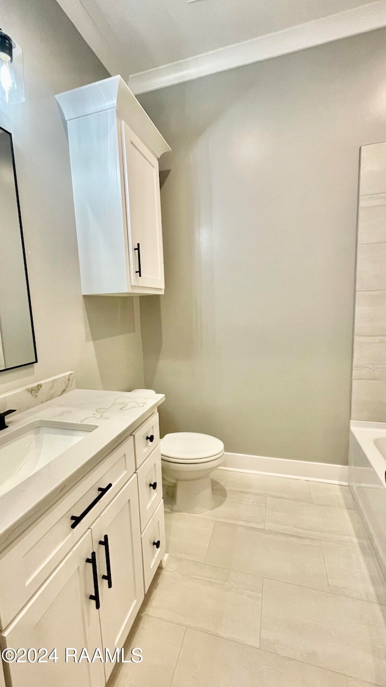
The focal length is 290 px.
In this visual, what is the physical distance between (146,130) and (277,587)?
2.31m

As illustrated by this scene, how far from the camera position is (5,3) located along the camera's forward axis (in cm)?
109

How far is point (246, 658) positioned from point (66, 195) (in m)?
2.04

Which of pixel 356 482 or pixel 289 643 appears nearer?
pixel 289 643

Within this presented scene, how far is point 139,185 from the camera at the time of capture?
1544 millimetres

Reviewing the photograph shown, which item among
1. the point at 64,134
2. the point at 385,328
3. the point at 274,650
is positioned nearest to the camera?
the point at 274,650

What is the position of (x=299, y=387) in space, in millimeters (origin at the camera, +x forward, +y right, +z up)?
(1945, 712, -293)

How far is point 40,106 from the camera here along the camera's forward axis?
49.1 inches

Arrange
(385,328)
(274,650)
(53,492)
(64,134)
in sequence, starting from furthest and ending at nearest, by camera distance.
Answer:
(385,328)
(64,134)
(274,650)
(53,492)

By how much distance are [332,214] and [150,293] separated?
1198 millimetres

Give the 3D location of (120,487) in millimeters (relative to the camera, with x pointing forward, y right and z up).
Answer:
(975, -244, -482)

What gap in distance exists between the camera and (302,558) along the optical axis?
4.72 ft

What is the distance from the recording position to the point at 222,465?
7.24ft

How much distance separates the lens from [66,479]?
0.69 meters

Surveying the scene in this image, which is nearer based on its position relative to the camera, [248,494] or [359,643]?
[359,643]

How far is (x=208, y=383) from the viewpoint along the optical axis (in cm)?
213

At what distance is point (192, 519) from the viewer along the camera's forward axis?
170 cm

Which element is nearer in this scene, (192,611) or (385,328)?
(192,611)

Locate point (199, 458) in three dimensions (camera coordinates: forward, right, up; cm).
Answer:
(161, 4, -64)

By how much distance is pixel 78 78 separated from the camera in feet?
4.87

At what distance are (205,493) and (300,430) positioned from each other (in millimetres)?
768

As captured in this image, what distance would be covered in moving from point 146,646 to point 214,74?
293cm

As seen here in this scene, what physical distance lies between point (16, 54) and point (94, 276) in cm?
81
